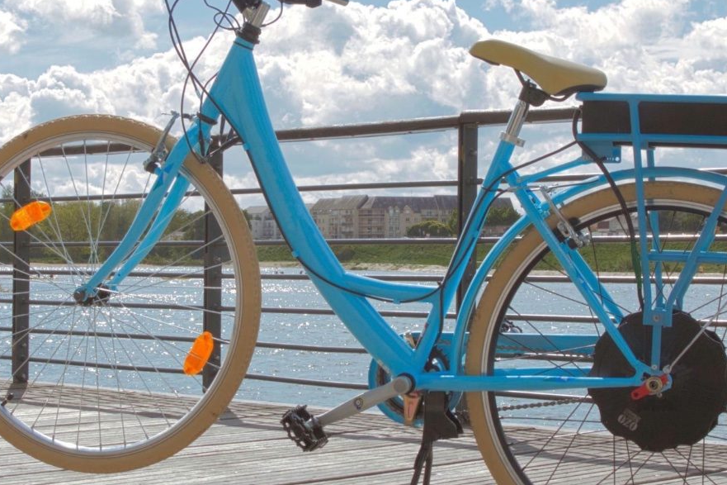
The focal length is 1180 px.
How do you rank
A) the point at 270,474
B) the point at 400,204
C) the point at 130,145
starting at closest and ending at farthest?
the point at 130,145 < the point at 270,474 < the point at 400,204

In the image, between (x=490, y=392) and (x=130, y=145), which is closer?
(x=490, y=392)

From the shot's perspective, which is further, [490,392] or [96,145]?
[96,145]

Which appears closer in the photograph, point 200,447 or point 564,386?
point 564,386

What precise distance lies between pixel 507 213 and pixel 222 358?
1.92 feet

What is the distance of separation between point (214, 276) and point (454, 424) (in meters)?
1.99

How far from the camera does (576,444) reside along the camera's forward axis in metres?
3.25

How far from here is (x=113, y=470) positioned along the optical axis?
2.23 meters

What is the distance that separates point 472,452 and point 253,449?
0.60 m

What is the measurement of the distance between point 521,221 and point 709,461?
1299mm

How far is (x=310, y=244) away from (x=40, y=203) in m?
0.64

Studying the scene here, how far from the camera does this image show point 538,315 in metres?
2.84

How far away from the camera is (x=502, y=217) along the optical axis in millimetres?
2181

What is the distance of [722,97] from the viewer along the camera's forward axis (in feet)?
5.89

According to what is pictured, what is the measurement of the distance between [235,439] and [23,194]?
106cm

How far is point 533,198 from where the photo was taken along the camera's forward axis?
1.89 metres

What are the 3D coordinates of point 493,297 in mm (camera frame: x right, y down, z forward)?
(209, 89, 1897)

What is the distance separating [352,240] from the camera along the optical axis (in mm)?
3547

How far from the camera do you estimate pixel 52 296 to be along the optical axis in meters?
5.56

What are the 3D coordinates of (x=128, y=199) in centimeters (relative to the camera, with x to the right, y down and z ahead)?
(-49, -9, 246)

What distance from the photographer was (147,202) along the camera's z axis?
7.40 feet

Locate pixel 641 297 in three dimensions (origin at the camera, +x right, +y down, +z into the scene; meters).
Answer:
(0.44, 0.09, 1.86)

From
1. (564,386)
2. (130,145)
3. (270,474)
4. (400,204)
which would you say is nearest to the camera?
(564,386)
